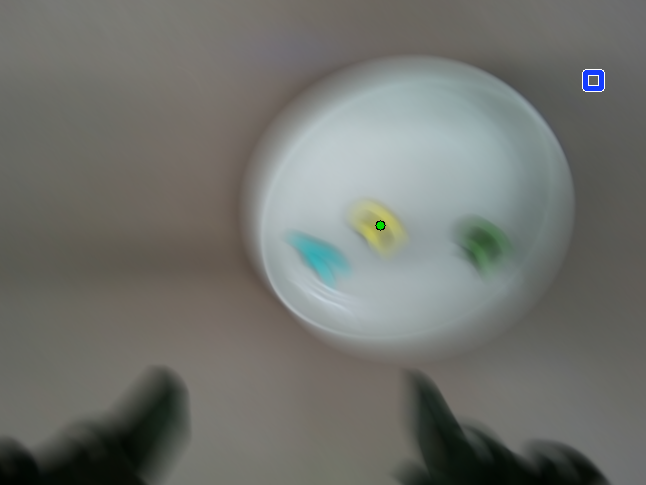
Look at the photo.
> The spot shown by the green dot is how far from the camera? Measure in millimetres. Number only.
271
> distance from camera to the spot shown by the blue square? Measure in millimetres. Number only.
233
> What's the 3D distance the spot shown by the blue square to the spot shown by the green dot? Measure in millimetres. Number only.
155
